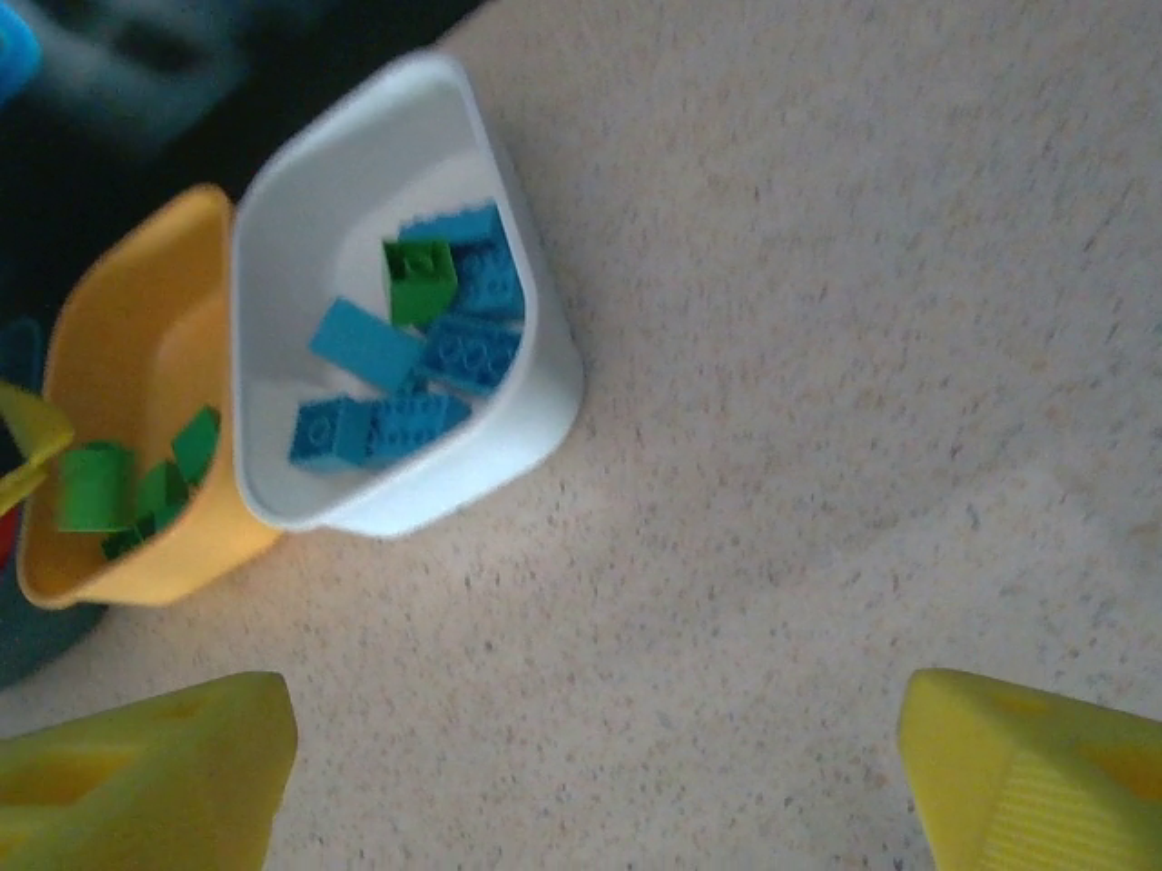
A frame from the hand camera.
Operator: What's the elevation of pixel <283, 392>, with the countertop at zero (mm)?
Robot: Its height is 38 mm.
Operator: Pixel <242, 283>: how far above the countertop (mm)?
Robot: Its height is 61 mm.
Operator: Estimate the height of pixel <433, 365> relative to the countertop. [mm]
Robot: It's 21 mm up.
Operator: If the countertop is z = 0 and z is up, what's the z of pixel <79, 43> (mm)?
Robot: It's 132 mm up.
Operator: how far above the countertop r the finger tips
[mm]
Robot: The tips are 169 mm up.
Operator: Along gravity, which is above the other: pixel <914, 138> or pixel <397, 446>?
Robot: Pixel <397, 446> is higher.
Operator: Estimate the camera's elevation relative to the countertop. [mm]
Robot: It's 258 mm up.
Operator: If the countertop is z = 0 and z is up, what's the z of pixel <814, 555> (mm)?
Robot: It's 0 mm up.
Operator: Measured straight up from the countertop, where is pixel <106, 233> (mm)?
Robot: Its height is 46 mm.
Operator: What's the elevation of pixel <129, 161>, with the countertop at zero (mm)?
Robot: Its height is 70 mm.
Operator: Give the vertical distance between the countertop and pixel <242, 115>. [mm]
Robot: Its height is 45 mm.
